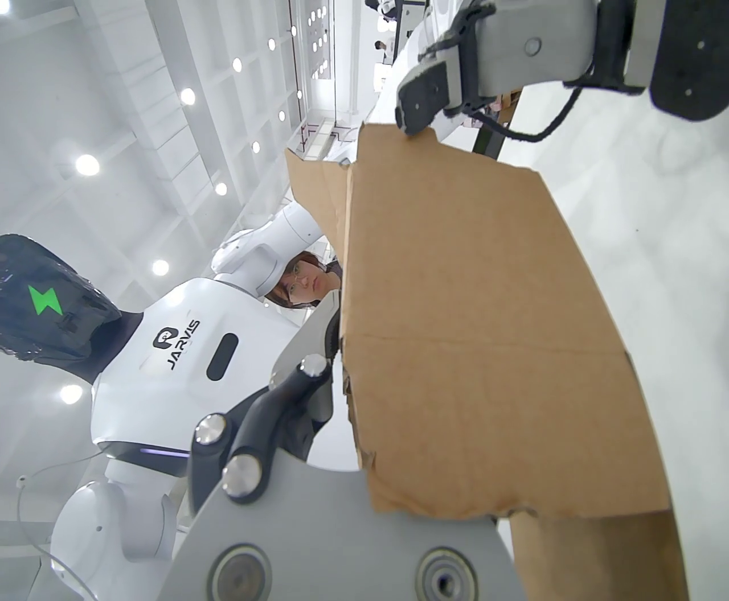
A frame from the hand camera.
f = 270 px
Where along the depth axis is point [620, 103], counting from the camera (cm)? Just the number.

25.5

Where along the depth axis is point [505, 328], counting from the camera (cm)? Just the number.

7.2

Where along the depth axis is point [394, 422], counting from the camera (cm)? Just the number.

5.9

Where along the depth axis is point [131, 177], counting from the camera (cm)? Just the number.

362.9

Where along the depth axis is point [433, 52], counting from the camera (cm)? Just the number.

13.2

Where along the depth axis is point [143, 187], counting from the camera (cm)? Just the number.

380.9

